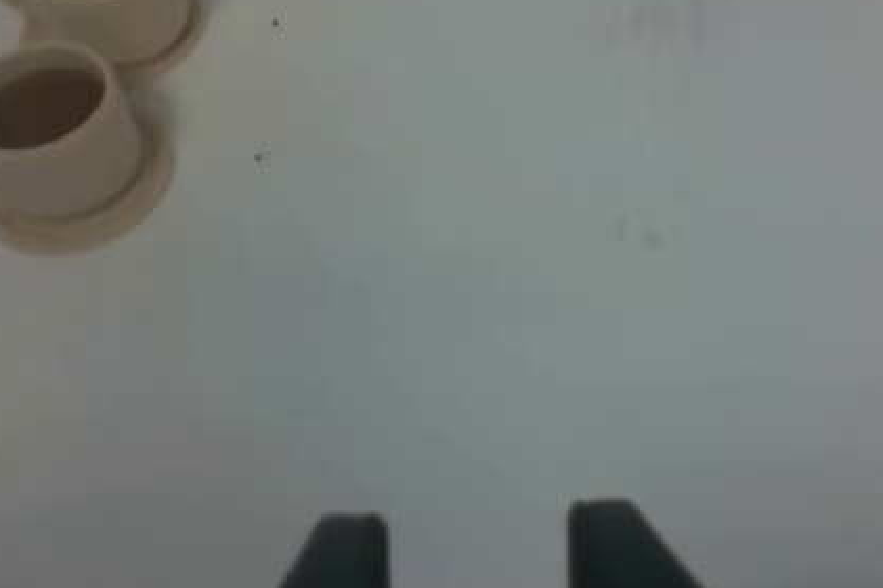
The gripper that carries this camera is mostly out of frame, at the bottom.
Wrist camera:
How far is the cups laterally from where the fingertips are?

It comes to 0.129 metres to the left.

